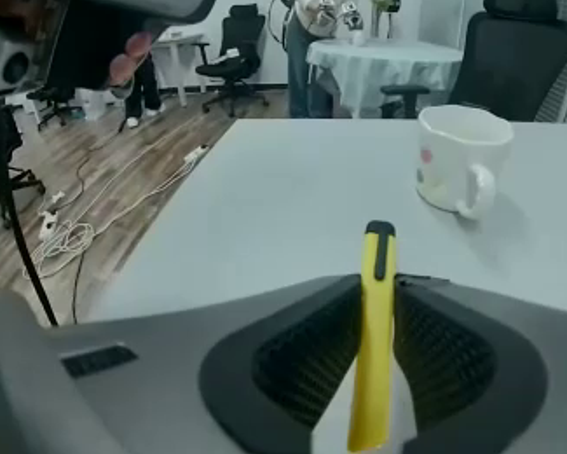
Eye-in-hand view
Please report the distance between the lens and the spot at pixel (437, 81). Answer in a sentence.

Seen from the camera, the spot at pixel (437, 81) lies at a depth of 0.944 m.

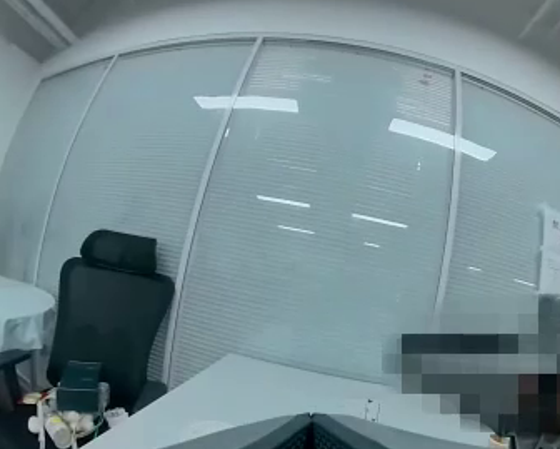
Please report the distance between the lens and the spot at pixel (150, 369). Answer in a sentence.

Seen from the camera, the spot at pixel (150, 369) lies at a depth of 1.000 m.

